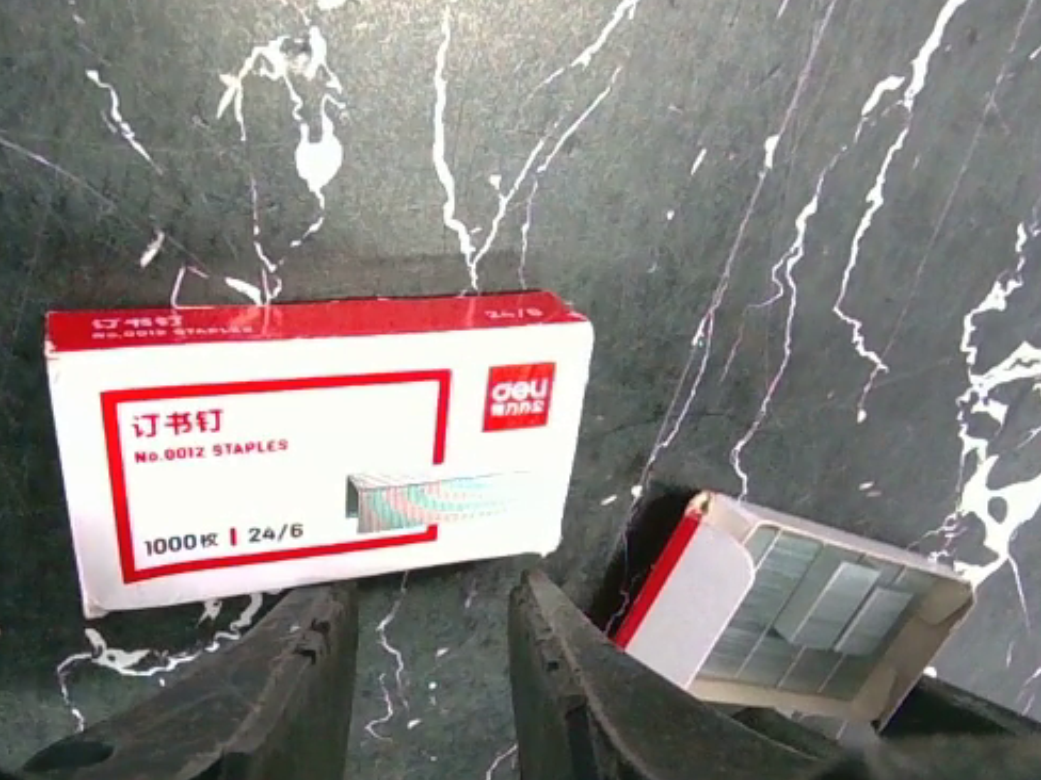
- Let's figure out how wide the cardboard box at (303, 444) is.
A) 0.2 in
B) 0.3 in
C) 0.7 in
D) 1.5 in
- D) 1.5 in
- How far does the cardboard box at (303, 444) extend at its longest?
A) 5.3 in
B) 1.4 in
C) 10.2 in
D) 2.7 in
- D) 2.7 in
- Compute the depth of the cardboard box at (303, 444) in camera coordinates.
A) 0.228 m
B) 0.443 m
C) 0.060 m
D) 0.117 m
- D) 0.117 m
